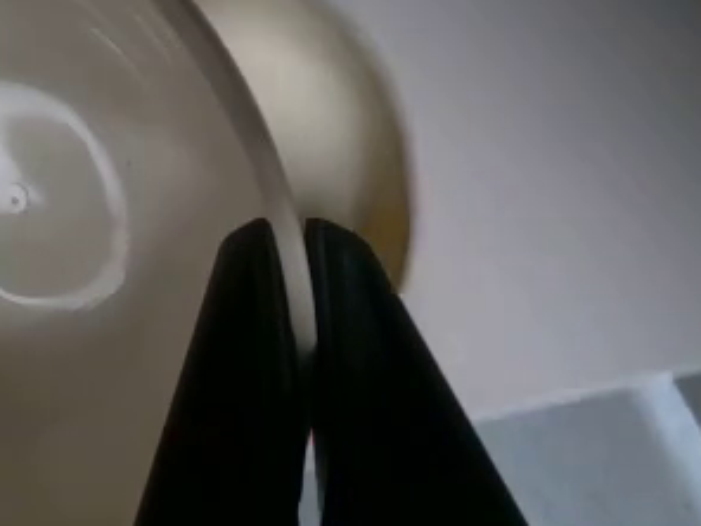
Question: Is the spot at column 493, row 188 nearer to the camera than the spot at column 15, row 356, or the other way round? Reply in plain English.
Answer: Comparing the spot at column 15, row 356 with the spot at column 493, row 188, the nearer to the camera is the spot at column 15, row 356.

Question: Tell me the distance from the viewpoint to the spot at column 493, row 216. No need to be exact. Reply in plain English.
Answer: Relative to the camera, the spot at column 493, row 216 sits at a depth of 20 centimeters.

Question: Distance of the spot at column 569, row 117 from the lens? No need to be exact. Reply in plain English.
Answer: The distance from the camera to the spot at column 569, row 117 is 20 centimeters.

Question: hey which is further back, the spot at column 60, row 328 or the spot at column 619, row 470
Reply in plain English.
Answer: Comparing the spot at column 619, row 470 and the spot at column 60, row 328, the more distant object is the spot at column 619, row 470.

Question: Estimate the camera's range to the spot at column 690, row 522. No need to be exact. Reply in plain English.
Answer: Relative to the camera, the spot at column 690, row 522 sits at a depth of 55 centimeters.

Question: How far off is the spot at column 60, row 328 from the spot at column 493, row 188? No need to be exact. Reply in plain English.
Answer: The spot at column 60, row 328 lies at a distance from the spot at column 493, row 188 of about 11 centimeters.

